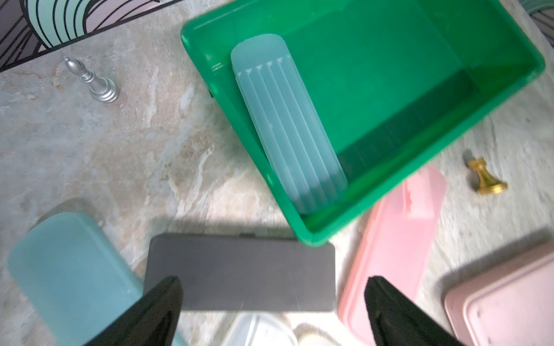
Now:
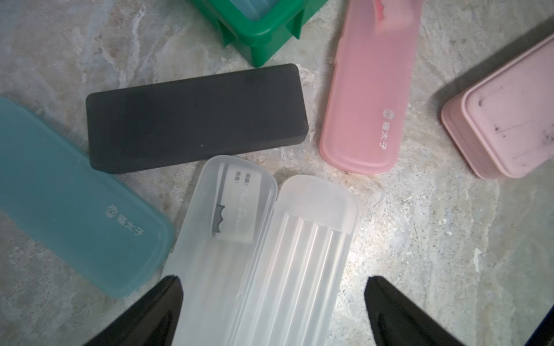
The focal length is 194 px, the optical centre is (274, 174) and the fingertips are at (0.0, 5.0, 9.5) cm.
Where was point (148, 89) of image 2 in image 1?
[206, 239]
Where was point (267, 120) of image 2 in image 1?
[302, 292]
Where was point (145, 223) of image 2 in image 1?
out of view
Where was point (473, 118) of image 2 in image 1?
[471, 325]
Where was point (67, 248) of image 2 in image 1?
out of view
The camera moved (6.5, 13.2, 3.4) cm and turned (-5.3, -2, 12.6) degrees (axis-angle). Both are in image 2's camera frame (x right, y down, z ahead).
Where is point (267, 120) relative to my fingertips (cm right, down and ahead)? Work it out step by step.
Same point in image 1: (302, 292)
Lens distortion: small, but non-square pixels can throw off triangulation
Depth ≈ 18.2 cm
Right of the camera ≈ -0.6 cm
Down from the camera ≈ -4.7 cm
Offset = (right, down, depth) − fingertips = (-0.6, -4.7, 18.2) − (0.0, 5.0, 9.5) = (-0.6, -9.7, 8.7) cm
Is that point where the fingertips would close? no
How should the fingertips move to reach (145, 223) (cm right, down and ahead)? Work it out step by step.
Same point in image 1: out of view, so can't triangulate
Depth ≈ 17.9 cm
Right of the camera ≈ -11.9 cm
Down from the camera ≈ 4.3 cm
Offset = (right, down, depth) − fingertips = (-11.9, 4.3, 17.9) − (0.0, 5.0, 9.5) = (-11.9, -0.7, 8.4) cm
Is that point where the fingertips would close? no
